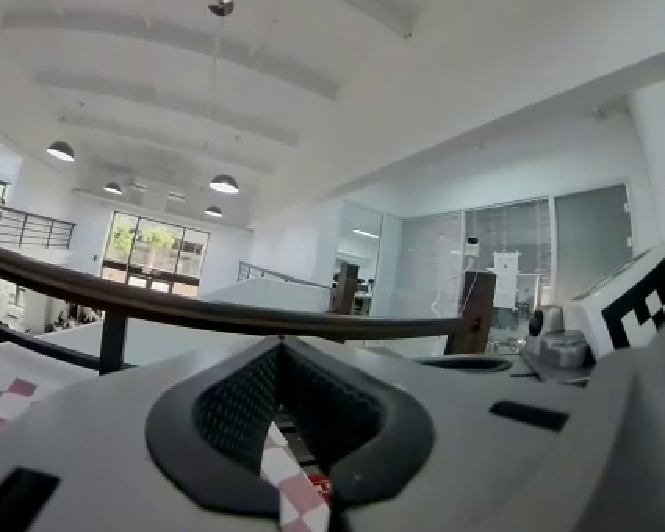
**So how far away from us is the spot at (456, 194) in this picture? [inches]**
around 130.7 inches

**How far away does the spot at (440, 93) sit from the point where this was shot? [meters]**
around 1.569 meters

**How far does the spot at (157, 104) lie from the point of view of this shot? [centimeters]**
around 260.3 centimeters

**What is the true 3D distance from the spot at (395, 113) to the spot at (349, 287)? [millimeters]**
around 1751 millimeters

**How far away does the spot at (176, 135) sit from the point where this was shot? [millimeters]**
around 3547 millimeters

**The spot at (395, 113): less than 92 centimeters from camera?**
no

